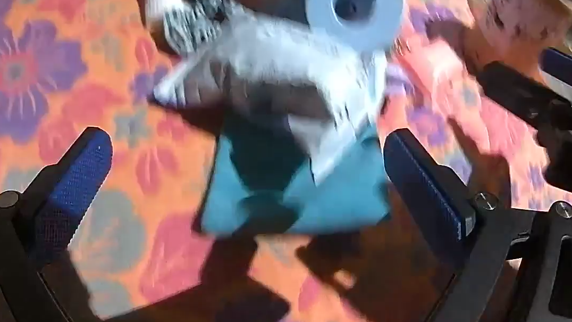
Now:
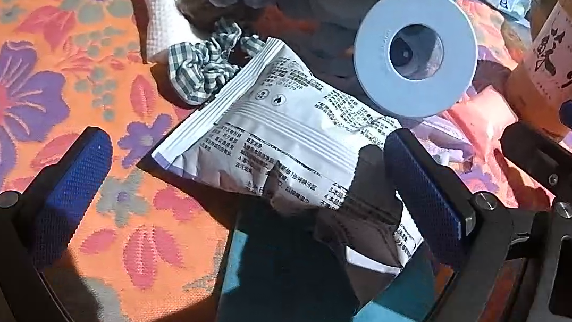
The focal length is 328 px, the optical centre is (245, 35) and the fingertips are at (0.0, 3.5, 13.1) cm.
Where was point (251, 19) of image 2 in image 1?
out of view
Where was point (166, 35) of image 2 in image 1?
[160, 4]
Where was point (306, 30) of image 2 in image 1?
out of view
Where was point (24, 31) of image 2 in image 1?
[42, 10]
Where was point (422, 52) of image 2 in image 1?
[364, 7]
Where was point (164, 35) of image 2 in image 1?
[159, 4]
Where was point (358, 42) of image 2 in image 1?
[307, 1]
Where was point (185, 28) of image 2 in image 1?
out of view
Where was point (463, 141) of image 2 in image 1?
[407, 80]
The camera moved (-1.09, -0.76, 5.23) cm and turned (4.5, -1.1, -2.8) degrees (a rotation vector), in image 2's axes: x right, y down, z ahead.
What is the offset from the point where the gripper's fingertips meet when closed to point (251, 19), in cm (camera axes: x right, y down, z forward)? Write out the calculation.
Same point in image 1: out of view, so can't triangulate
Depth ≈ 21.8 cm
Right of the camera = (x - centre x) × depth / focal length = (251 - 245) × 21.8 / 328 = 0.4 cm
Down from the camera = (y - centre y) × depth / focal length = (19 - 35) × 21.8 / 328 = -1.1 cm
Offset = (right, down, depth) - fingertips = (0.4, -1.1, 21.8) - (0.0, 3.5, 13.1) = (0.4, -4.6, 8.7) cm
Between the fingers? no
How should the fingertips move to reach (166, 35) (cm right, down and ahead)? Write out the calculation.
Same point in image 1: (160, 4)
Lens distortion: small
Without the rotation = (160, 4) rotated by (-4.5, 1.1, 2.8) degrees = (168, 26)
Disparity in y = 26 - 35 = -9 px, too small to triangulate
Depth ≈ 19.6 cm
Right of the camera = (x - centre x) × depth / focal length = (166 - 245) × 19.6 / 328 = -4.7 cm
Down from the camera = (y - centre y) × depth / focal length = (35 - 35) × 19.6 / 328 = 0.0 cm
Offset = (right, down, depth) - fingertips = (-4.7, 0.0, 19.6) - (0.0, 3.5, 13.1) = (-4.7, -3.5, 6.5) cm
Between the fingers? no
